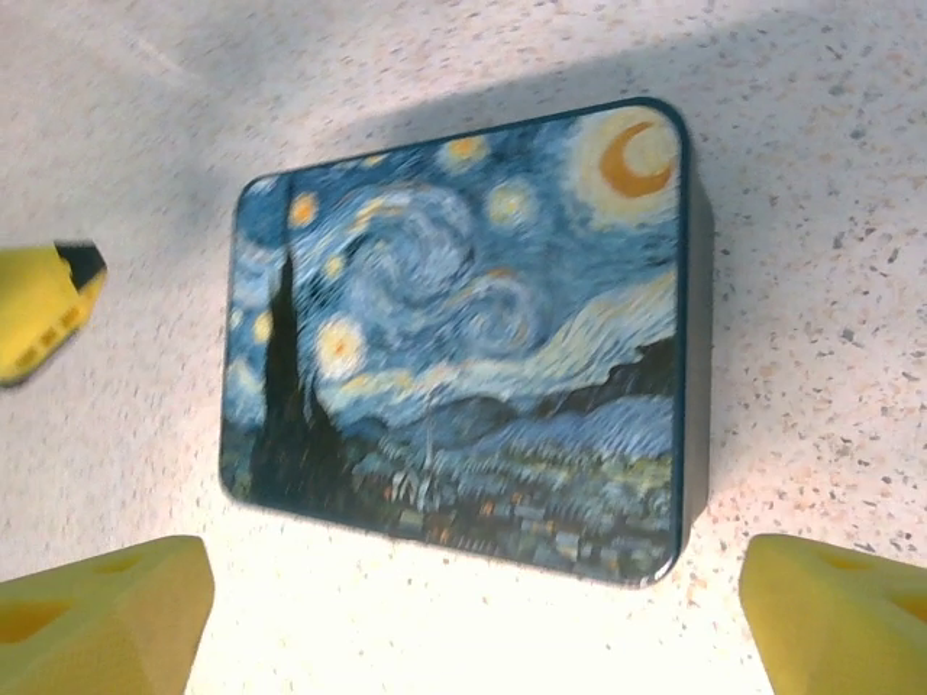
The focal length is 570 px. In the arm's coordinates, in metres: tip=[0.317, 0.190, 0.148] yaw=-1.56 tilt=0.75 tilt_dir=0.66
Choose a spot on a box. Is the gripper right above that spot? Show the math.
Box: pixel (464, 326)
Where the gripper would land: (593, 508)
Gap right in the picture ≈ -0.037 m
Gap up in the picture ≈ 0.051 m
Picture right, in the arm's axes = (cos(yaw), sin(yaw)) = (cos(-1.56), sin(-1.56)) = (0.011, -1.000)
Picture up, in the arm's axes = (-sin(yaw), cos(yaw)) = (1.000, 0.011)
Move = gap right * picture right + gap up * picture up = -0.037 * (0.011, -1.000) + 0.051 * (1.000, 0.011) = (0.051, 0.038) m
New position = tip + move = (0.317, 0.190) + (0.051, 0.038) = (0.368, 0.228) m
Length of the move = sqrt(0.051^2 + 0.038^2) = 0.064 m
Lined up (within 0.02 m)? 0.064 >= 0.02, so no
